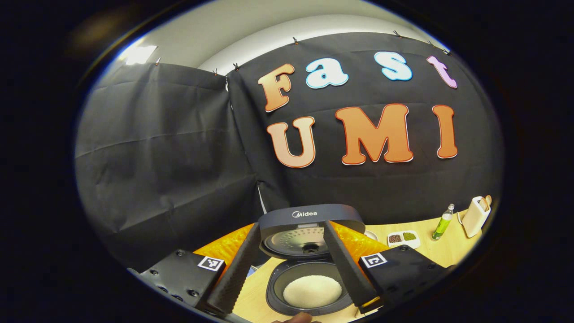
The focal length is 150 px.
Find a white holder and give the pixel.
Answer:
(476, 215)

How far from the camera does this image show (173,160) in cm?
55.4

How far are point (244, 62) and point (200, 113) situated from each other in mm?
694

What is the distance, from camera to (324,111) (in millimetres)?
683

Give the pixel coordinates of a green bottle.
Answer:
(441, 222)

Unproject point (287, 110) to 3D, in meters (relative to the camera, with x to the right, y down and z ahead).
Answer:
(-0.003, -0.360, 0.812)

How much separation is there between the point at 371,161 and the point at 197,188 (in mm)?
911

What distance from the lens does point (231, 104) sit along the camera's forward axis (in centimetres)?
105.4

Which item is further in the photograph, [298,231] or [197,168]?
[197,168]

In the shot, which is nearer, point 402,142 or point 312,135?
point 402,142

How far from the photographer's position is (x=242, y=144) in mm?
1071

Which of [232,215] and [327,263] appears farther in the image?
[232,215]

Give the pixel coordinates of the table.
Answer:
(430,251)

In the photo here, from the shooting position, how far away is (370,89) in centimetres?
52.6

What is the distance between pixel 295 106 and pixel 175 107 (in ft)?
2.402

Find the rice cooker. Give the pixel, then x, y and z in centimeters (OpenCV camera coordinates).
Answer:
[309, 264], at (6.2, 33.6, 31.5)

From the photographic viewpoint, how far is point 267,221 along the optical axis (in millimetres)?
228

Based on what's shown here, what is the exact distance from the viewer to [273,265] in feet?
1.534

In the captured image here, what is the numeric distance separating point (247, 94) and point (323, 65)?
0.658m

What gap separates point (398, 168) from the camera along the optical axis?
548mm

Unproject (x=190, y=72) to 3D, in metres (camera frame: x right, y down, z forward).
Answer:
(-0.725, -0.760, 0.673)
